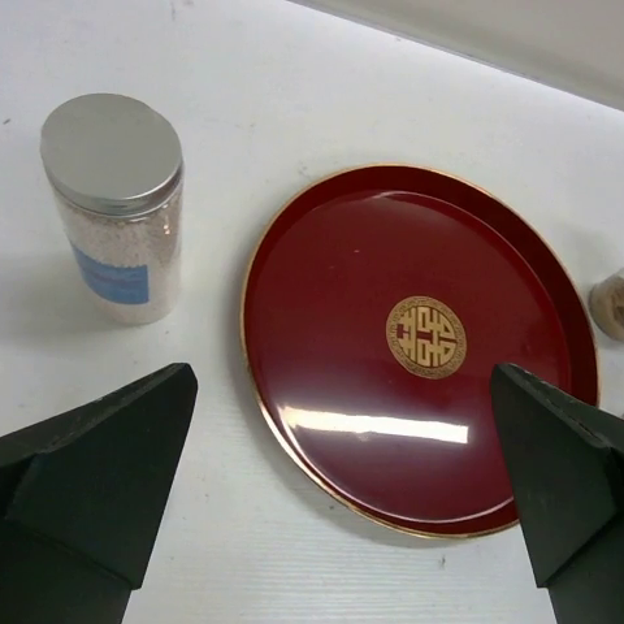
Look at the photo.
Of the jar at pixel column 111, row 152 and the round red tray at pixel column 397, row 282, the more distant from the viewpoint is the round red tray.
The jar at pixel column 111, row 152 is roughly 0.058 m across.
